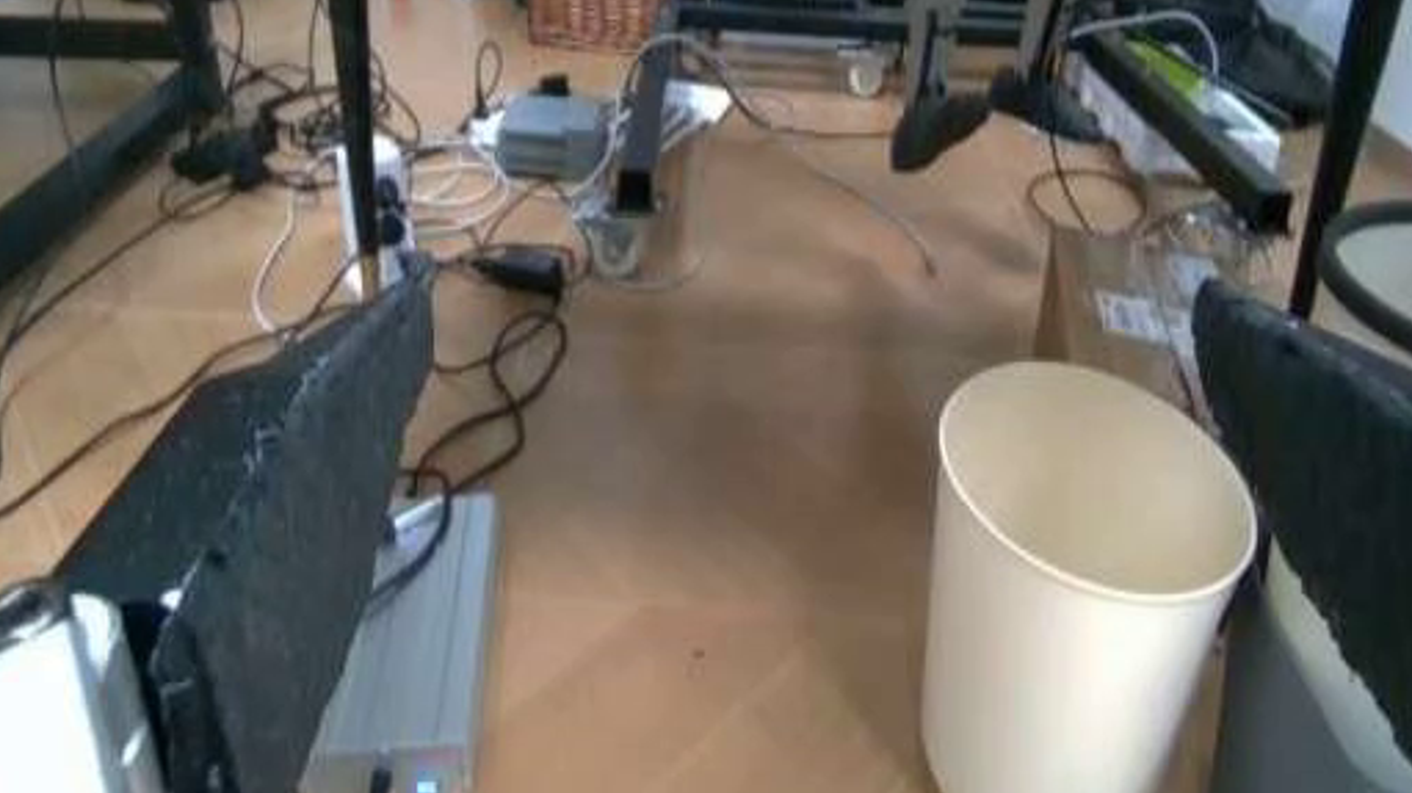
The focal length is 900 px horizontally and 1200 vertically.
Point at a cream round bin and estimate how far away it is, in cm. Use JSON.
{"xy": [1092, 518], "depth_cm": 76.7}
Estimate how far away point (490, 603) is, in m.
0.876
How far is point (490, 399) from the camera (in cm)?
115.1
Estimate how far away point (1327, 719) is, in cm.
53.7
